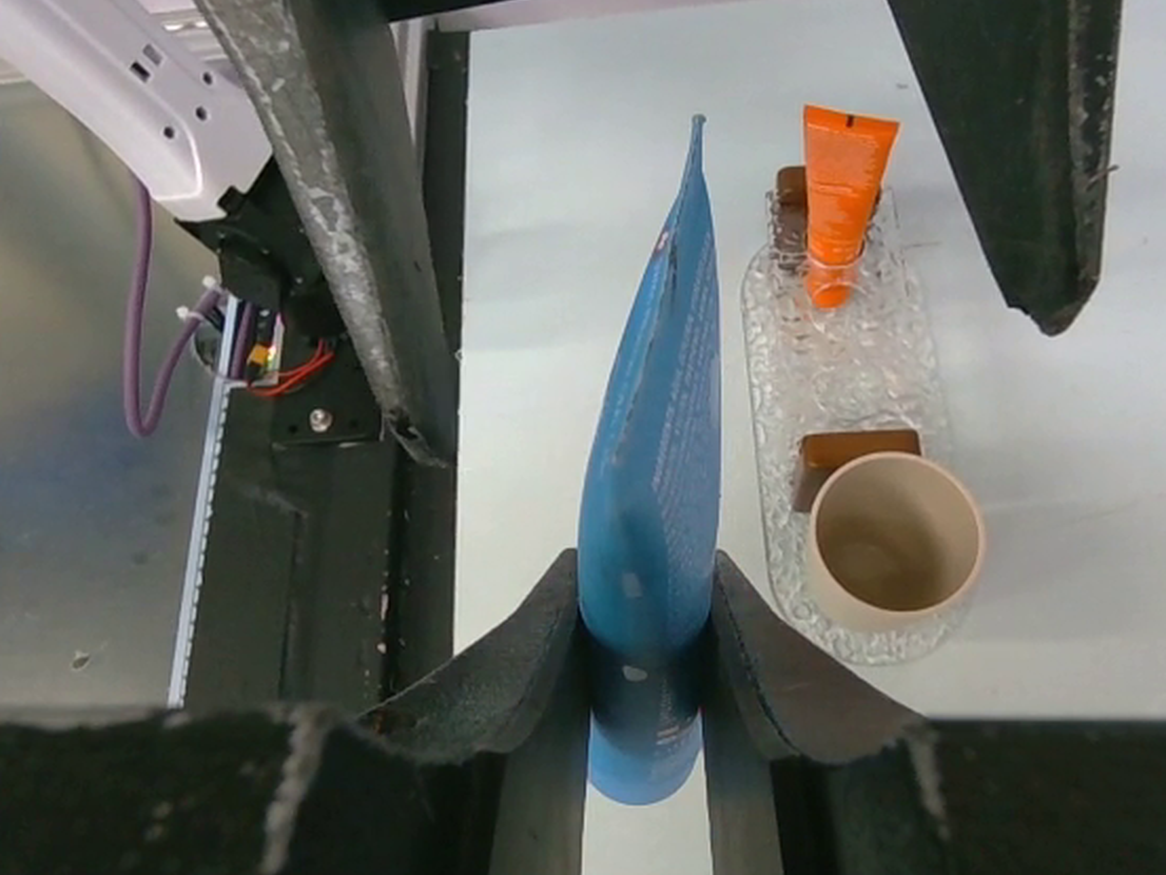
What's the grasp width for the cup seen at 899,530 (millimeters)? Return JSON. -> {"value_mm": 82}
